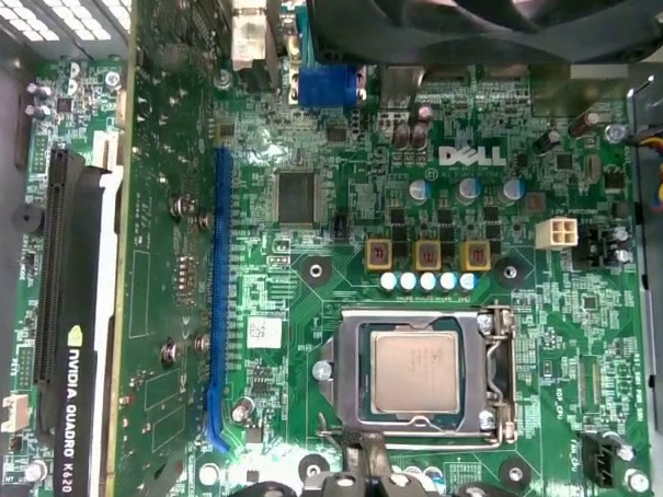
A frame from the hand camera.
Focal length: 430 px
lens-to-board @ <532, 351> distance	16 cm
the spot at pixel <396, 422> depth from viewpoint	16 cm
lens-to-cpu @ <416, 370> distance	16 cm
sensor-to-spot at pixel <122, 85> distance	18 cm
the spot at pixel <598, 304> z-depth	16 cm
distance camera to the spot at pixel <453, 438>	16 cm
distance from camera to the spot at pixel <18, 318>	17 cm
